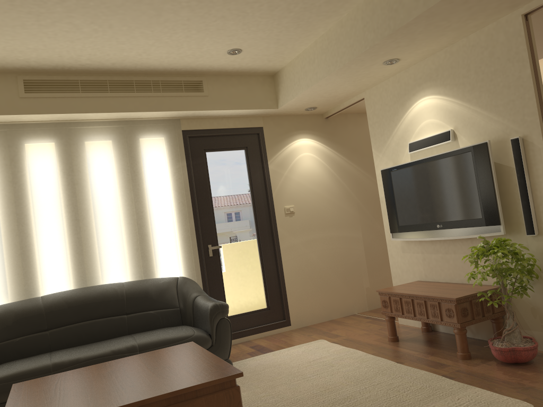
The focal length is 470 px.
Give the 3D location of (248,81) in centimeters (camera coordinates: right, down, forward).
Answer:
(-26, -139, 538)

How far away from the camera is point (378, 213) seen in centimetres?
631

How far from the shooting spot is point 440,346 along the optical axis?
4.13 meters

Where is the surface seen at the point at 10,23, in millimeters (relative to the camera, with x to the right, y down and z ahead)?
(-1926, -1328, 3469)

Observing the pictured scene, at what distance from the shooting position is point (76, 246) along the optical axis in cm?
469

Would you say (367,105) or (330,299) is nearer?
(367,105)

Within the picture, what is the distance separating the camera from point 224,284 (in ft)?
17.6

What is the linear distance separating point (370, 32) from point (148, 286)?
309 cm

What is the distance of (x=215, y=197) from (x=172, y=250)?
80 centimetres

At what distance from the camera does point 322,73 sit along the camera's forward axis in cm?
458

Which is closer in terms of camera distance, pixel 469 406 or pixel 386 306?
pixel 469 406

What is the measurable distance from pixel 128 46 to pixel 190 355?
2716mm

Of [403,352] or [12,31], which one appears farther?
[403,352]

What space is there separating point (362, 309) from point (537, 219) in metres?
2.91

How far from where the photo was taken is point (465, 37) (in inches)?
156

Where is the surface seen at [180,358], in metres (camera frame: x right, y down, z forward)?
(-0.60, 1.01, 3.06)

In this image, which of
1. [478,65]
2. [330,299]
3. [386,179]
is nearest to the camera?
[478,65]

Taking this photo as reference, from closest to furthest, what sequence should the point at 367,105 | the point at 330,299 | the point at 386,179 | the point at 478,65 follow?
1. the point at 478,65
2. the point at 386,179
3. the point at 367,105
4. the point at 330,299

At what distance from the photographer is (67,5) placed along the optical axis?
3330 mm

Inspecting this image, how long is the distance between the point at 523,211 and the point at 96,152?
13.1 ft

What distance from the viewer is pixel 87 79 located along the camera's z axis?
15.2 ft

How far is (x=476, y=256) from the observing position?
363 centimetres

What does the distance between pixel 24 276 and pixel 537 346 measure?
14.5 ft
